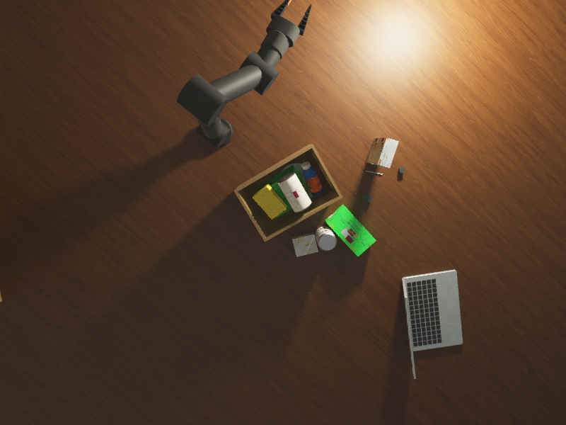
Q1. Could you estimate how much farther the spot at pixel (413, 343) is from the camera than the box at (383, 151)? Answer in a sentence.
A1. In this image, the spot at pixel (413, 343) is behind the box at (383, 151) by roughly 0.3 m.

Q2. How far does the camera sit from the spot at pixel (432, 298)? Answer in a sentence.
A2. In this image, the depth of the spot at pixel (432, 298) is roughly 1.6 m.

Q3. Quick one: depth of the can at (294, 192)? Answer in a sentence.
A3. The distance between the lens and the can at (294, 192) is 1.3 m.

